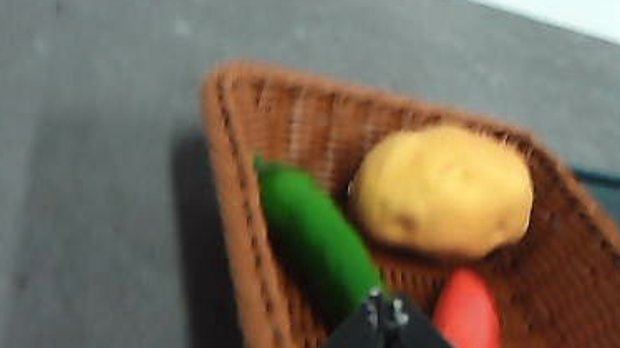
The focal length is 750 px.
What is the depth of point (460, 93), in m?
0.582
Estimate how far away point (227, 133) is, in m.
0.291
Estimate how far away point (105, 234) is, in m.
0.308
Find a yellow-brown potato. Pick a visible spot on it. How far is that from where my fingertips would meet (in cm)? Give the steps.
Where the fingertips would meet: pixel (386, 318), depth ≈ 13.3 cm
Yellow-brown potato: pixel (443, 191), depth ≈ 32.8 cm
Ahead = object depth - fingertip depth = 32.8 - 13.3 = 19.5 cm
Right of the fingertips ≈ 2.5 cm
Down from the fingertips ≈ -1.6 cm
Total distance = sqrt(ahead^2 + right^2 + down^2) = sqrt(19.5^2 + 2.5^2 + (-1.6)^2) = 19.7 cm
